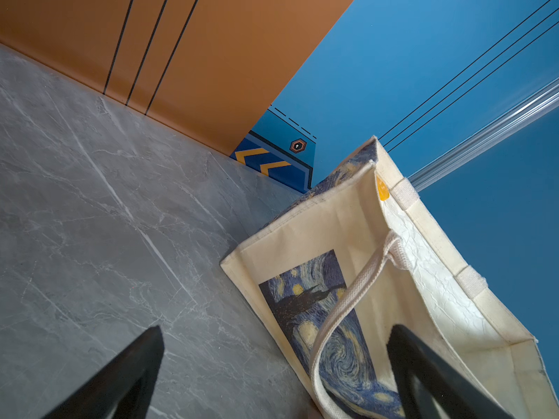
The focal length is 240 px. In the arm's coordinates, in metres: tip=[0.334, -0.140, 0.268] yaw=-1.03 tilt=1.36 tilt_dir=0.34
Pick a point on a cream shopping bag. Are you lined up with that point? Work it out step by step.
Cream shopping bag: at (358, 232)
Where the gripper would land if lowered vertically: (102, 414)
Gap right in the picture ≈ 0.131 m
Gap up in the picture ≈ 0.135 m
Picture right, in the arm's axes = (cos(yaw), sin(yaw)) = (cos(-1.03), sin(-1.03)) = (0.515, -0.857)
Picture up, in the arm's axes = (-sin(yaw), cos(yaw)) = (0.857, 0.515)
Move = gap right × picture right + gap up × picture up = 0.131 × (0.515, -0.857) + 0.135 × (0.857, 0.515) = (0.183, -0.043) m
Target = tip + move = (0.334, -0.140) + (0.183, -0.043) = (0.517, -0.183) m
Distance to move = √(0.183² + (-0.043)²) = 0.188 m
Lined up (within 0.02 m)? 0.188 ≥ 0.02, so no
